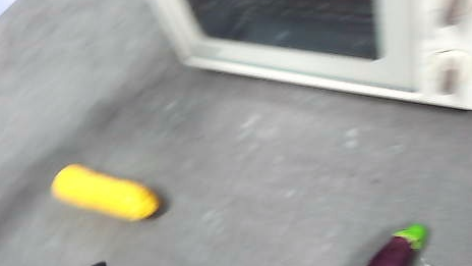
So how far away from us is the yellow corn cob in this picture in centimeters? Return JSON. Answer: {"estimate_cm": 50.7}
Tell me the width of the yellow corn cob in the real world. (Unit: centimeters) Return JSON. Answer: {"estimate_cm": 4.0}
